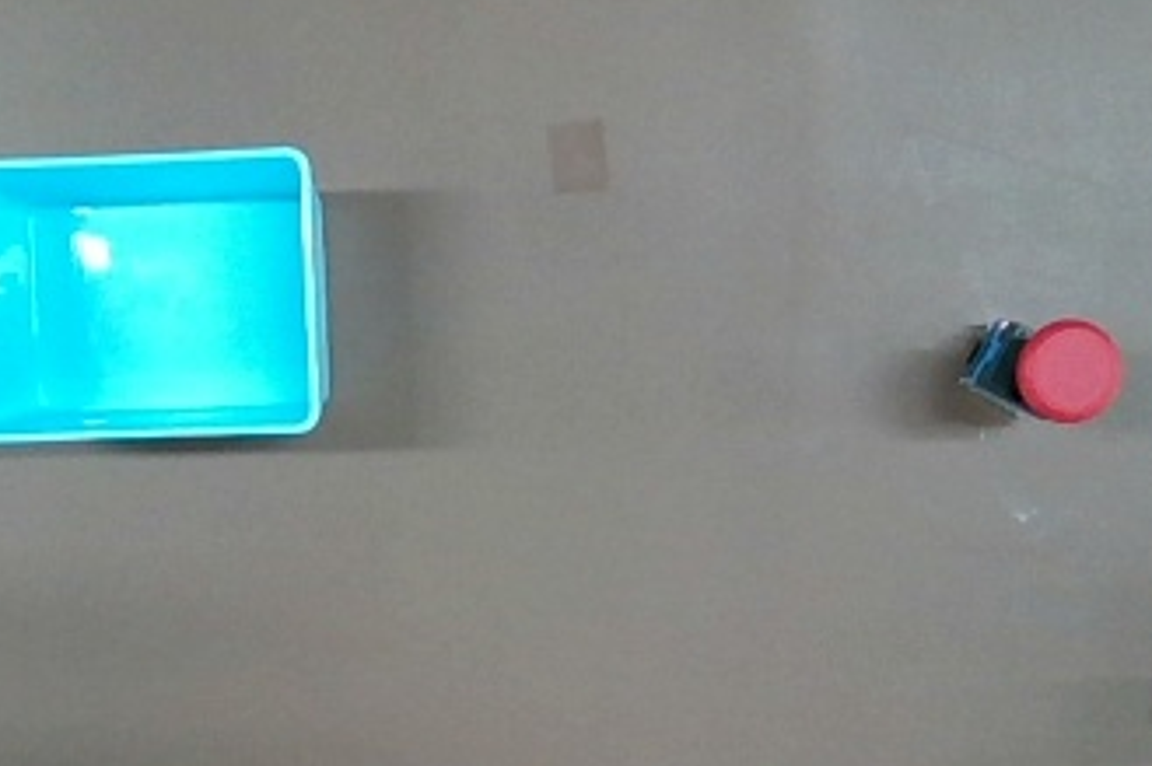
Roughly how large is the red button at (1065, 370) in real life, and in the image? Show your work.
Actual span ≈ 4.0 cm
Edges: (1017, 370), (1122, 370)
Apparent span = 1122 - 1017 = 105 px
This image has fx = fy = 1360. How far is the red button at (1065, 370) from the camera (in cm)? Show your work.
Distance from the camera = focal length * actual span / apparent span = 1360 * 4.0 / 105 = 51.8 cm
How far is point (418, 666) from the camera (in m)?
0.598
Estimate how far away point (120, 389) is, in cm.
59.2
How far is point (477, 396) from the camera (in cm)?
58.7
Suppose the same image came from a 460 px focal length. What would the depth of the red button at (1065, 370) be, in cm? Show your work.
Distance from the camera = focal length * actual span / apparent span = 460 * 4.0 / 105 = 17.5 cm
